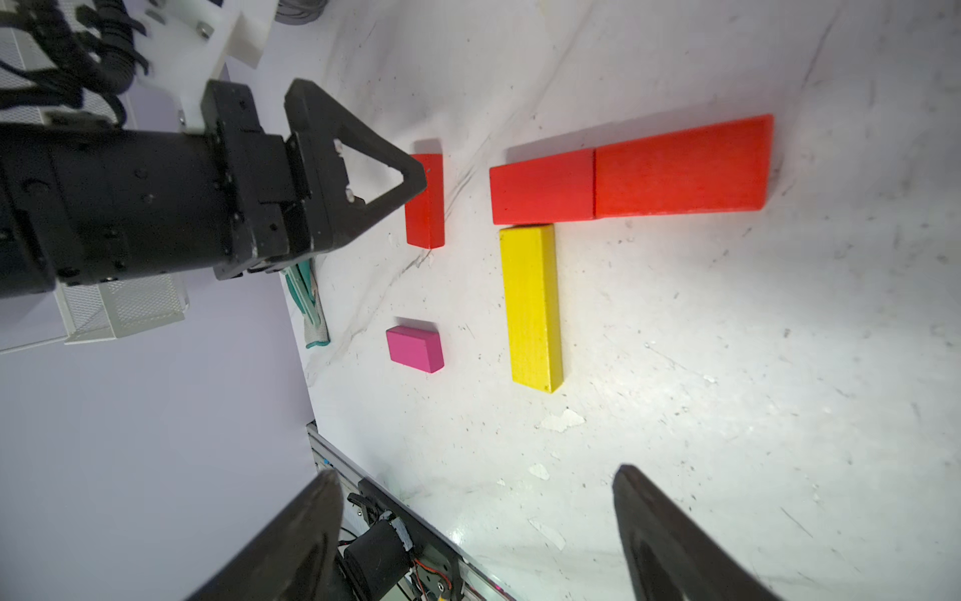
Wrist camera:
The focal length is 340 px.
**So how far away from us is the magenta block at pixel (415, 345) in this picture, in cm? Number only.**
28.1

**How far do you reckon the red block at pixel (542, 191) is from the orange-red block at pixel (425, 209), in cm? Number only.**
9.5

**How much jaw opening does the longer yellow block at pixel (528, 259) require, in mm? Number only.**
30

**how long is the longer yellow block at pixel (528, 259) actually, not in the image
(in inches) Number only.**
3.5

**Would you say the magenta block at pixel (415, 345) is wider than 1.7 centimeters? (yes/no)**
Yes

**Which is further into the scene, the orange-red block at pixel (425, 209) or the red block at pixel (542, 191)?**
orange-red block

